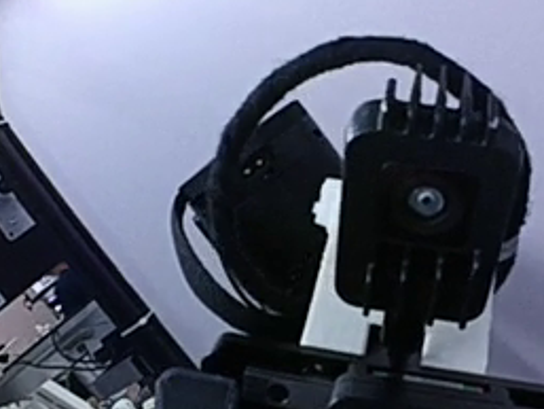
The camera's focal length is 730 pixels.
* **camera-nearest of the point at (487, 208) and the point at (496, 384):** point at (487, 208)
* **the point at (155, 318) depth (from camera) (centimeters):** 73
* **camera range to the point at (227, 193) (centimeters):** 25
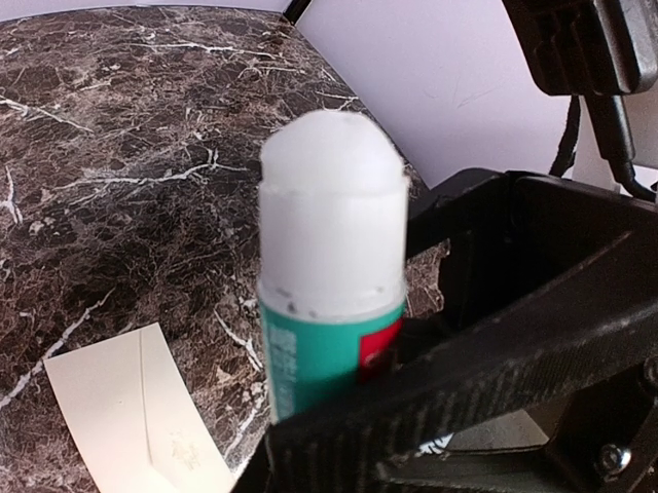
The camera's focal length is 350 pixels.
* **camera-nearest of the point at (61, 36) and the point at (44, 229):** point at (44, 229)
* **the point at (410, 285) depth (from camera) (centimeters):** 49
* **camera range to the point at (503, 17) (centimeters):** 49
